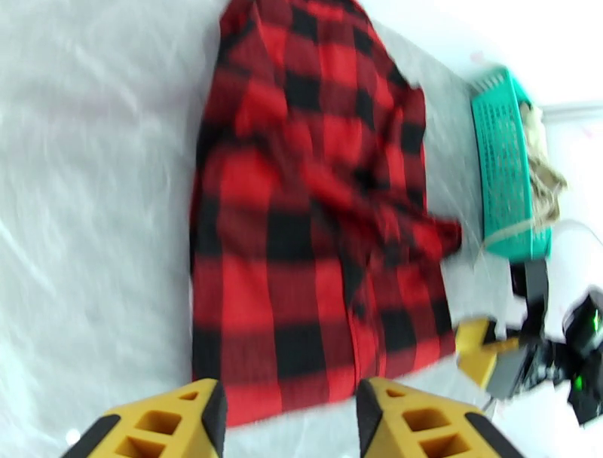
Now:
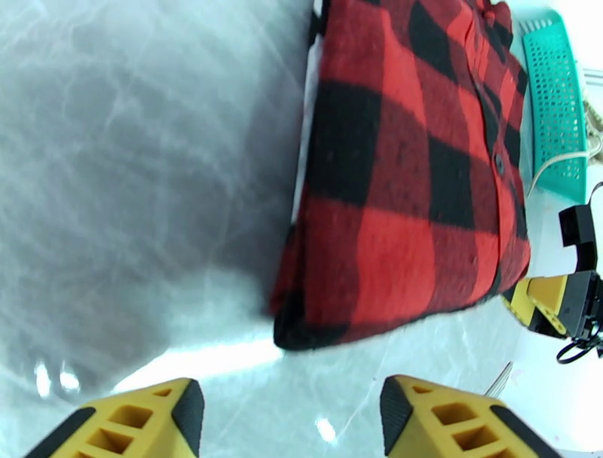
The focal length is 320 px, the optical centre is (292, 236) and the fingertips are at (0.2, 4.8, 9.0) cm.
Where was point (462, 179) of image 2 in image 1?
[312, 339]
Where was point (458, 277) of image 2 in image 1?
[308, 403]
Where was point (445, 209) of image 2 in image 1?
[295, 365]
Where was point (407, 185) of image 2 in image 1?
[252, 369]
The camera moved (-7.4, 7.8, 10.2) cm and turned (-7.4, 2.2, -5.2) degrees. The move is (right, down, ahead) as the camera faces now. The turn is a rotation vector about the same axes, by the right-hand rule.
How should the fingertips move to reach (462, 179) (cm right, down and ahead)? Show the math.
In image 1: (312, 339)
Lens distortion: too large to triangulate
Depth ≈ 12.9 cm
Right of the camera ≈ 7.8 cm
Down from the camera ≈ -2.6 cm
From the fingertips = (right, down, depth) - fingertips = (7.8, -2.6, 12.9) - (0.2, 4.8, 9.0) = (7.6, -7.4, 3.9) cm
Between the fingers? no
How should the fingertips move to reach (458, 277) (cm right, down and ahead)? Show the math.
In image 1: (308, 403)
Lens distortion: too large to triangulate
Depth ≈ 12.7 cm
Right of the camera ≈ 7.4 cm
Down from the camera ≈ 1.9 cm
From the fingertips = (right, down, depth) - fingertips = (7.4, 1.9, 12.7) - (0.2, 4.8, 9.0) = (7.2, -2.9, 3.7) cm
Between the fingers? no
